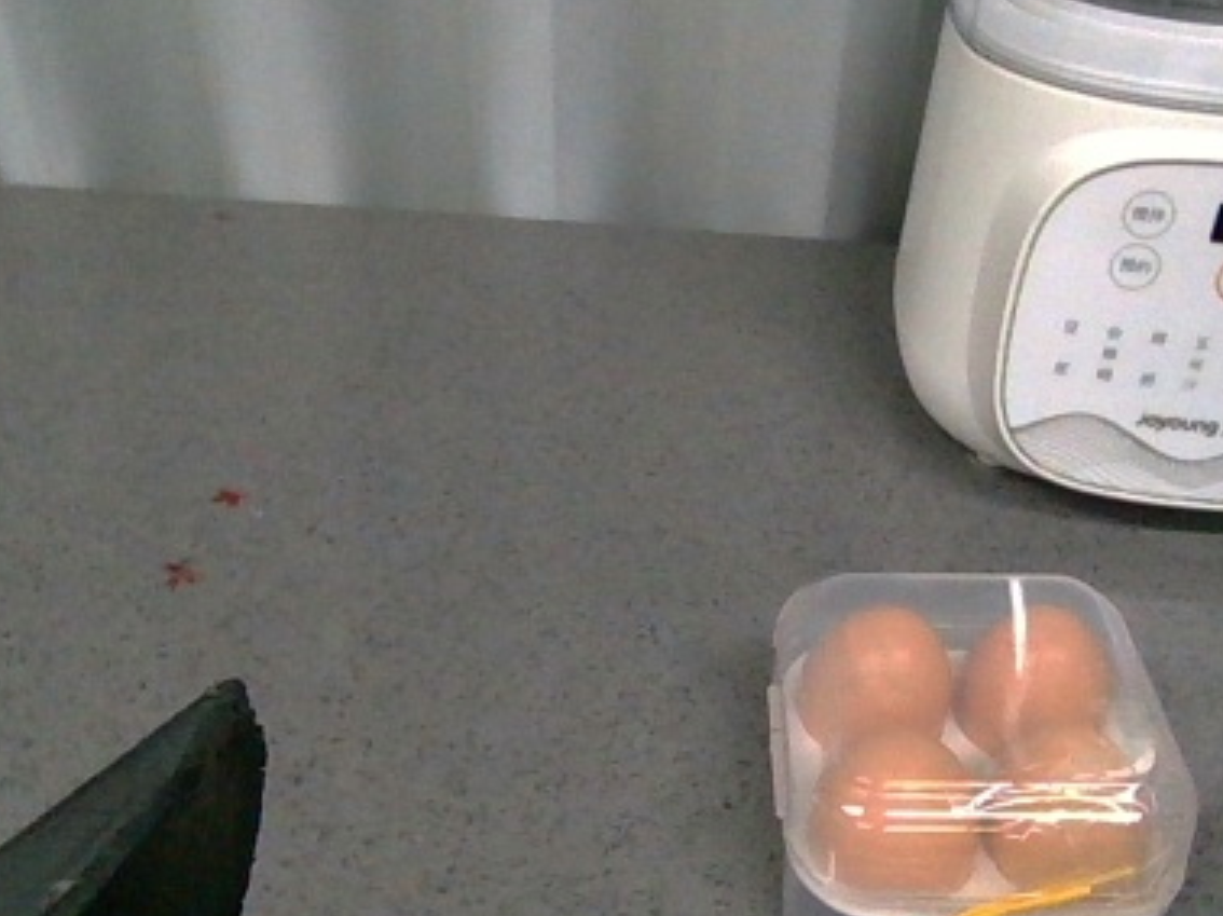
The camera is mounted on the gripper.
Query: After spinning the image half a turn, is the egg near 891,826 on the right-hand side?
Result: No
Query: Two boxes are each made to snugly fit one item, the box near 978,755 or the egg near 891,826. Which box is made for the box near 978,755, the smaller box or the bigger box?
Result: The bigger box
